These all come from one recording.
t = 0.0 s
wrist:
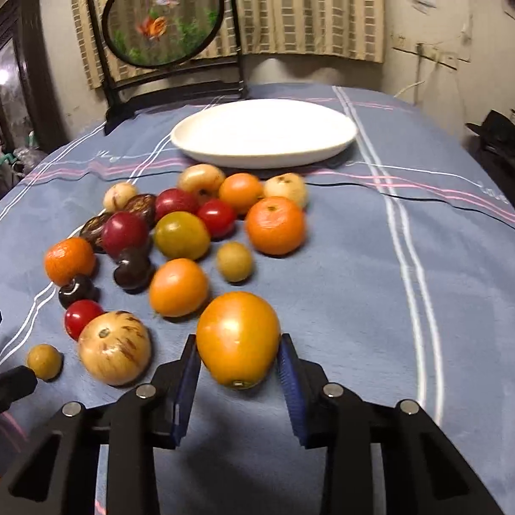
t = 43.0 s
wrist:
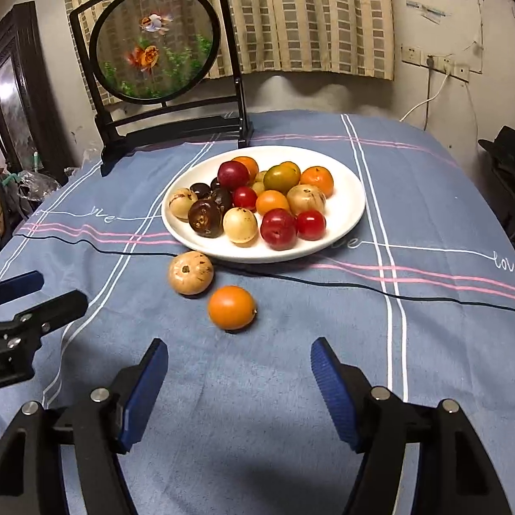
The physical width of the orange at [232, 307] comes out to 40 mm.
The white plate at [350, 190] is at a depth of 299 mm.
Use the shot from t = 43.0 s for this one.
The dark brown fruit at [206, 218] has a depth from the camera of 280 mm.
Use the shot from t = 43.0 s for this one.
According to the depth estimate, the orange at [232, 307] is 207 mm from the camera.
